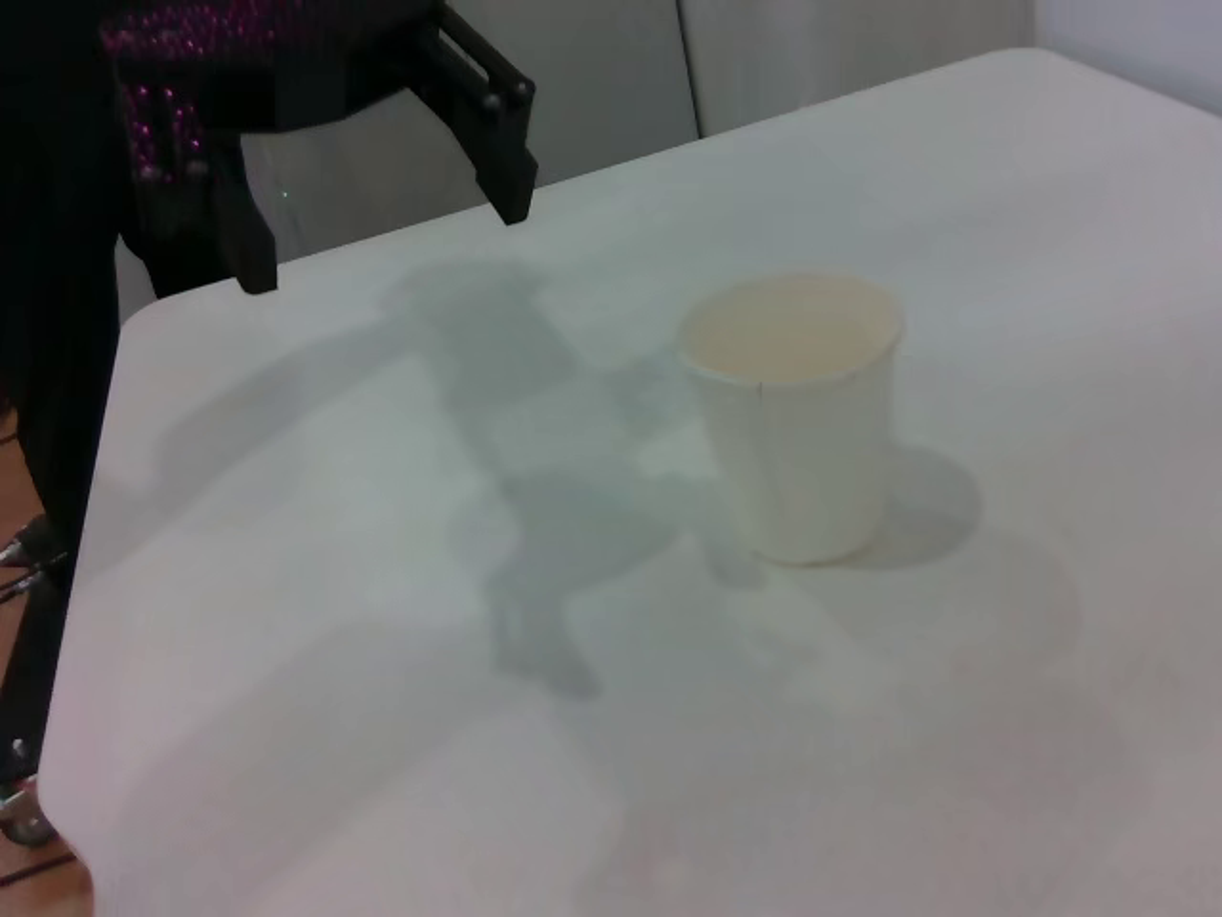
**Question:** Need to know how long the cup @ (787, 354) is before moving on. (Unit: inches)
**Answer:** 3.9 inches.

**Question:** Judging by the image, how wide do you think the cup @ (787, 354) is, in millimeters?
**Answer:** 59 millimeters.

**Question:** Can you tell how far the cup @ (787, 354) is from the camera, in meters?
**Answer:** 0.396 meters.

